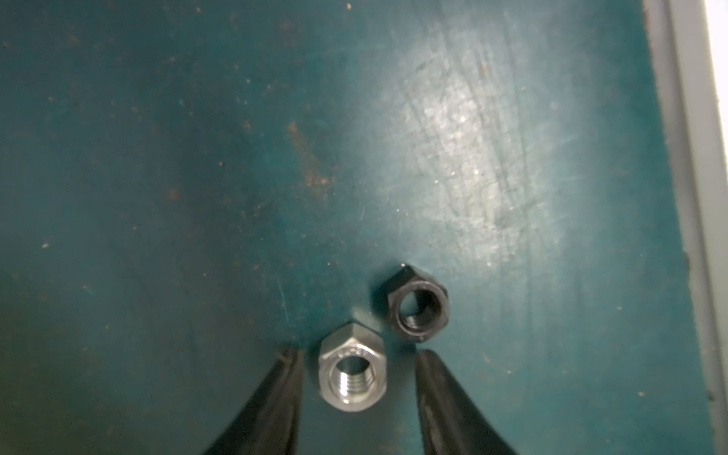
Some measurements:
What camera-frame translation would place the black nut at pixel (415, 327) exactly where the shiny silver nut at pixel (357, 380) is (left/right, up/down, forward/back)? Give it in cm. 2.1 left, 2.1 down and 0.6 forward
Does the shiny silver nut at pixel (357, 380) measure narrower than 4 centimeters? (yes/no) Yes
